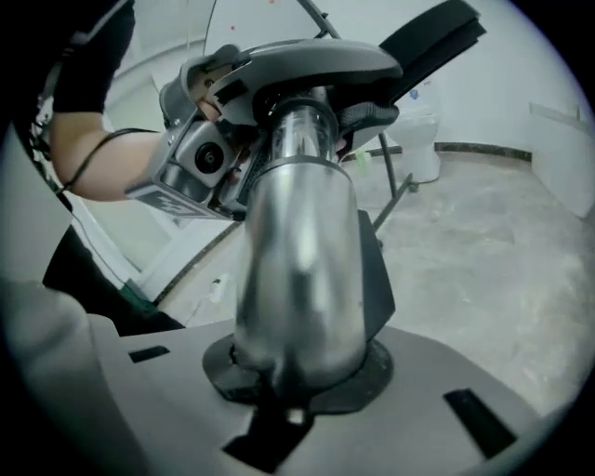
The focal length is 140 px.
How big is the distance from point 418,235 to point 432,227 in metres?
0.08

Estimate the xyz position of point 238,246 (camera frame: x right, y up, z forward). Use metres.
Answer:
(-0.614, -0.079, 1.292)

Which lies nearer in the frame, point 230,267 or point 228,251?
point 230,267

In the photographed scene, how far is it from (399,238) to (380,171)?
0.91 metres

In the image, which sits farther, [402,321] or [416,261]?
[416,261]

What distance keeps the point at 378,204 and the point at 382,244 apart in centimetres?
38.8

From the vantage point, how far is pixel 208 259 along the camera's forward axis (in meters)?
1.47

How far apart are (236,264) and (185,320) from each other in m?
0.60

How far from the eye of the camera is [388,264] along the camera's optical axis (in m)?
0.46

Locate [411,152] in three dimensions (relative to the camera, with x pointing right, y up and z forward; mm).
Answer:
(656, 515, 639)

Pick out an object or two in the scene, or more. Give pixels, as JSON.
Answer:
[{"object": "silver wand", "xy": [297, 242]}, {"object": "nozzle", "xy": [431, 38]}]

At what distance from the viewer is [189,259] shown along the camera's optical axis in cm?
147.3

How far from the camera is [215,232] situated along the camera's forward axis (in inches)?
64.09

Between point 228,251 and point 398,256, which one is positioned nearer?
point 398,256

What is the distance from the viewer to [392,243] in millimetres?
514

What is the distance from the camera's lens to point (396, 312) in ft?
1.09

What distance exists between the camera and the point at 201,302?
868 mm

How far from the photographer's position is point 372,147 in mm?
1433
